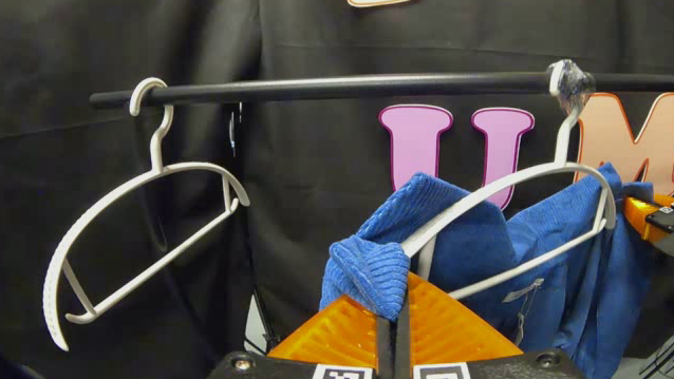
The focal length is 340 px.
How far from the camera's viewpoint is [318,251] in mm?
809

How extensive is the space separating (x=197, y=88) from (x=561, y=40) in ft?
2.154

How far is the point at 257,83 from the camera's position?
238 mm

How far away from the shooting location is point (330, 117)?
27.58 inches

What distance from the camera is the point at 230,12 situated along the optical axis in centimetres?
61.9

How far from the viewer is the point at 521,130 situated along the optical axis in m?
0.557

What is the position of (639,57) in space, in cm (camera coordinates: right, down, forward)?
(62.3, -27.5, 43.4)

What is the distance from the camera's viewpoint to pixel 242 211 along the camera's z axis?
801 mm

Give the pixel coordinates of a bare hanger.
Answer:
(139,231)

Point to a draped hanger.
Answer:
(520, 200)

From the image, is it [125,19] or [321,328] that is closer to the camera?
[321,328]

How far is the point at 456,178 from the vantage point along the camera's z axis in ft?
2.142

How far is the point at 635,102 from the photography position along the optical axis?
456 millimetres

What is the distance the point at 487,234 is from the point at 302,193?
61.6cm

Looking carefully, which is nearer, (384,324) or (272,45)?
(384,324)

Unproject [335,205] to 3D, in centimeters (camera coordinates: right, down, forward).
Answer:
(-0.4, 4.1, 76.0)

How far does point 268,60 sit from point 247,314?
2.425 ft

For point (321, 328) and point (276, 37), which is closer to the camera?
point (321, 328)

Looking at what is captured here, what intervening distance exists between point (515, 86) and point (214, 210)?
2.112 ft
